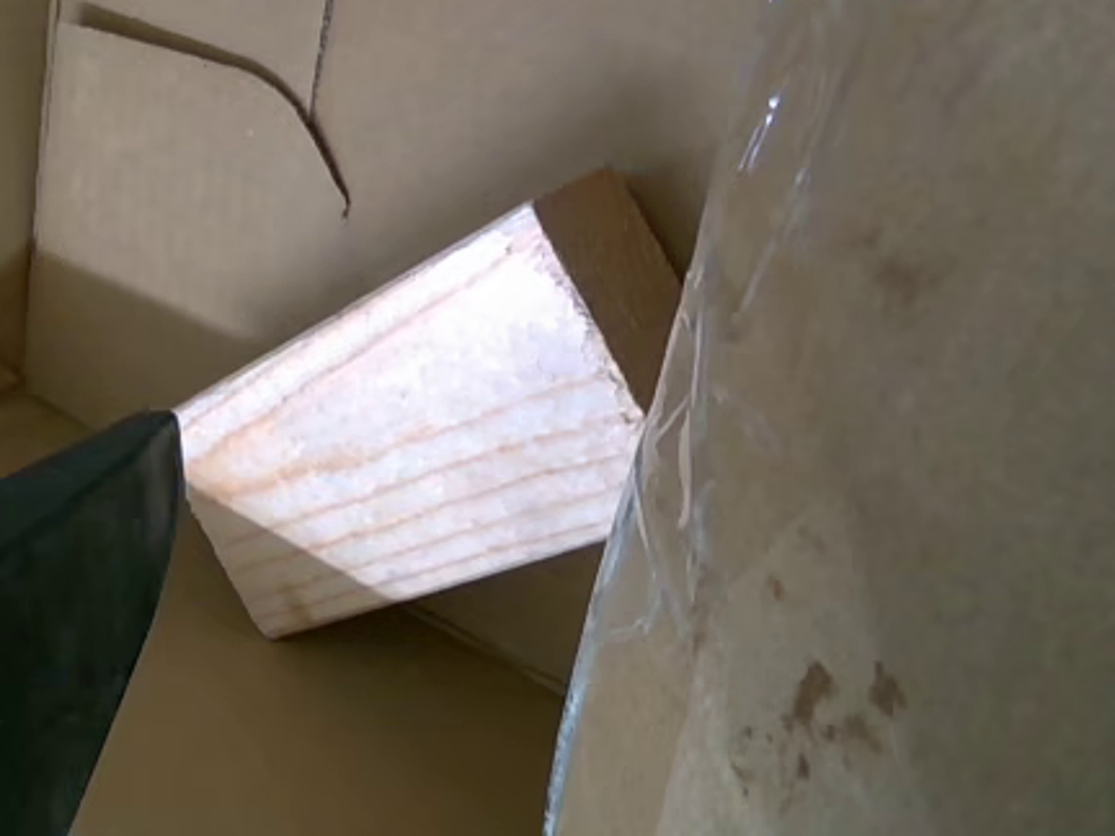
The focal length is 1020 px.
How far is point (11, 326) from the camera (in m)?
0.312
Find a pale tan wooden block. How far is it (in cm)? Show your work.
Position in the image: (429, 445)
Edge pixels: (375, 293), (531, 561)
Apparent span = √((531 − 375)² + (561 − 293)²) = 310 px
Physical span ≈ 6.0 cm
Depth = focal length × physical span ÷ apparent span = 1020 × 6.0 ÷ 310 = 19.7 cm
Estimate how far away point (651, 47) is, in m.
0.203
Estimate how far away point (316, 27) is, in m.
0.242
